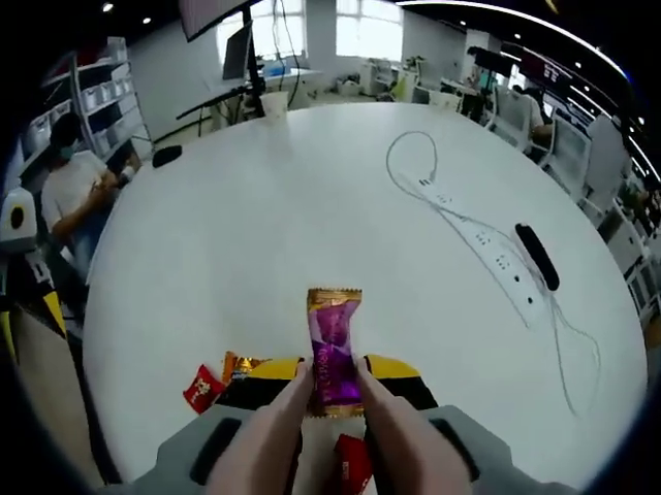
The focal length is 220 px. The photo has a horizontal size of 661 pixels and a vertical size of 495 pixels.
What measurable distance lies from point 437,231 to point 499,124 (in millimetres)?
1898

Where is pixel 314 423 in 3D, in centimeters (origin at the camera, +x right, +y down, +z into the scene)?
(-1.5, 12.8, 13.1)

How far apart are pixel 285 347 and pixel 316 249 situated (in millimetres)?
106

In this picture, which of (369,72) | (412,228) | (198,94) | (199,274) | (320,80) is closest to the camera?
(199,274)

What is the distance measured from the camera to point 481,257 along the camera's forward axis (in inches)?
8.75

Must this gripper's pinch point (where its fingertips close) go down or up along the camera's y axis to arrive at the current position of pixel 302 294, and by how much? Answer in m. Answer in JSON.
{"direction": "up", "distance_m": 0.020}

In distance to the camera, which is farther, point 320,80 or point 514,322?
point 320,80

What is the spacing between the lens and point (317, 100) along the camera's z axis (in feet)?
10.840

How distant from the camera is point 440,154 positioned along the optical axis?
1.245 ft

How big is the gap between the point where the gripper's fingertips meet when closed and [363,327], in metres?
0.054

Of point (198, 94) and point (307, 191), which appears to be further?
point (198, 94)

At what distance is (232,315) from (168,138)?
4.642 meters

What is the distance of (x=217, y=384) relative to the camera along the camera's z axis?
0.438ft

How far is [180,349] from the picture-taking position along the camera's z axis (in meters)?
0.159

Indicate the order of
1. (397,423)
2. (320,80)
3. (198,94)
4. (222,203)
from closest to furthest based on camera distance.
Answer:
1. (397,423)
2. (222,203)
3. (198,94)
4. (320,80)

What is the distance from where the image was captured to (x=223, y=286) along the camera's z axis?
0.203m

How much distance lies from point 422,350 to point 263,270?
0.169 m

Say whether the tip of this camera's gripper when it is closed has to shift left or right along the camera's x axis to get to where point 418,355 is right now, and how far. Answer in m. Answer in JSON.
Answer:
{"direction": "right", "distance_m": 0.060}

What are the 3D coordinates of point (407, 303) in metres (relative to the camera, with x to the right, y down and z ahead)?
(0.068, 0.045, 0.192)

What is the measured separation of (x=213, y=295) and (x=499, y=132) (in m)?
2.108

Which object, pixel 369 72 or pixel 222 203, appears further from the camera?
pixel 369 72

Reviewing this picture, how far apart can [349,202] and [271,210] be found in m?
0.101

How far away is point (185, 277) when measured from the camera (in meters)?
0.208

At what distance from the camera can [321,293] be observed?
0.149 metres

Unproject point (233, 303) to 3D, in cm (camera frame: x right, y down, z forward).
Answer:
(-9.6, 4.6, 19.2)

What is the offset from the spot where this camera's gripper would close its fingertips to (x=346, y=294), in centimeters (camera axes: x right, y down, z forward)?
(-0.3, -2.9, 1.9)

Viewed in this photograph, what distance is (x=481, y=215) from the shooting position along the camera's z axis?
0.881 feet
